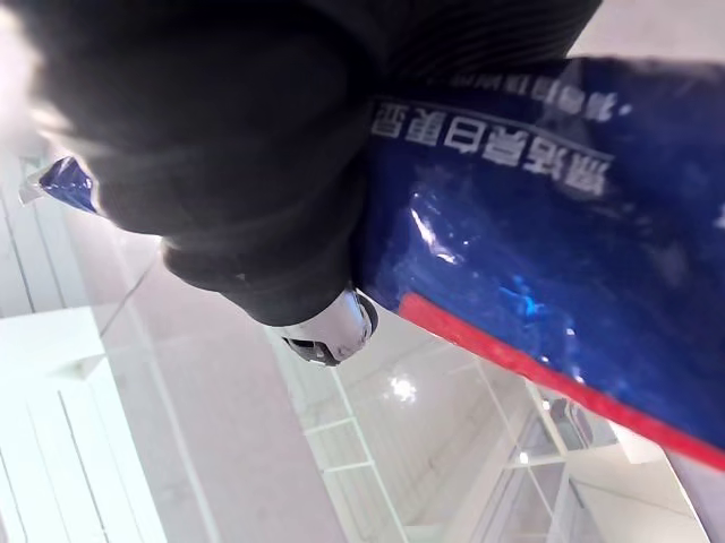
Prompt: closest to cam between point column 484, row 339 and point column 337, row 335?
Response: point column 484, row 339

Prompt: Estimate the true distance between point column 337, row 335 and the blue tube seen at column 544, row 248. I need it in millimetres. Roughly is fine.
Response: 52 mm

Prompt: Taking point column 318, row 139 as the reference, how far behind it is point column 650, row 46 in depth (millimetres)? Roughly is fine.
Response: 285 mm

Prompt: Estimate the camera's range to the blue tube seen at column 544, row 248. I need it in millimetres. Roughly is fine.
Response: 53 mm

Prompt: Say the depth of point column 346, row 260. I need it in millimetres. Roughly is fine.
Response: 77 mm

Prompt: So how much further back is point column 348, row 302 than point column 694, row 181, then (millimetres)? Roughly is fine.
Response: 41 mm

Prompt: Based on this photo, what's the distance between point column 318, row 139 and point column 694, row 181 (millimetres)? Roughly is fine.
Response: 52 mm

